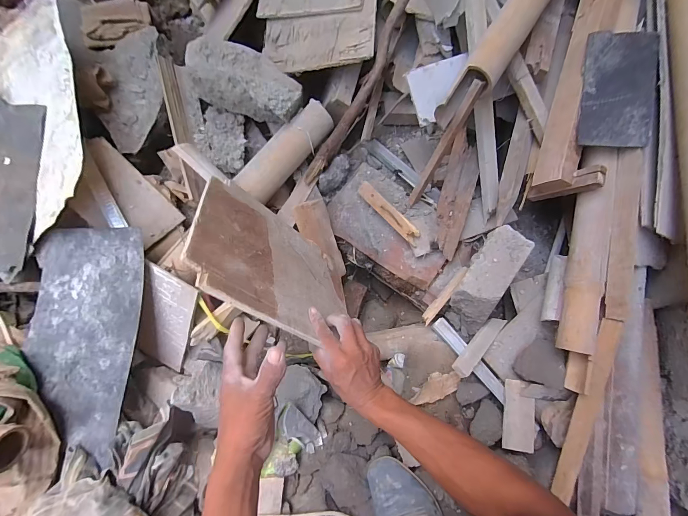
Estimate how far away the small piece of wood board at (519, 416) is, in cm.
61.2
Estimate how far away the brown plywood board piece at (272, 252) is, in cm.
48.2
